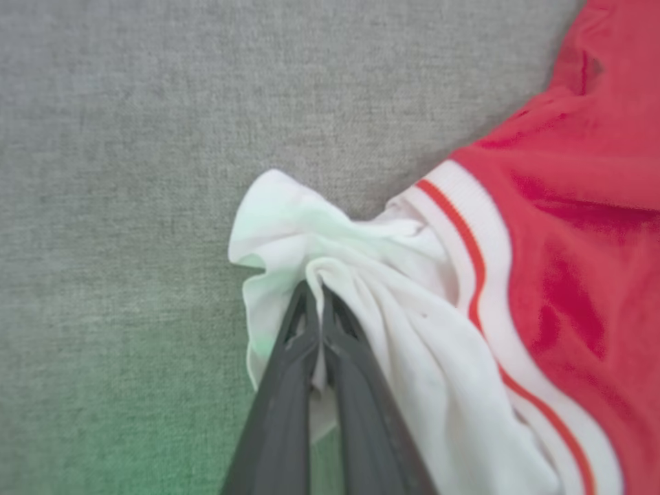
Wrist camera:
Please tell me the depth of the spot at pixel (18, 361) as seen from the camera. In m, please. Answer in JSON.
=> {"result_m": 0.085}
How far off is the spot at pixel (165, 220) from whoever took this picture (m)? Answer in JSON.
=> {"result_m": 0.095}
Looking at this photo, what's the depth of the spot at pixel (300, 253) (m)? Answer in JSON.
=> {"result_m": 0.087}
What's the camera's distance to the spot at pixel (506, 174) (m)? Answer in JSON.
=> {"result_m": 0.099}
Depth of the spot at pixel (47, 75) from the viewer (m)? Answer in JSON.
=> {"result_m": 0.098}
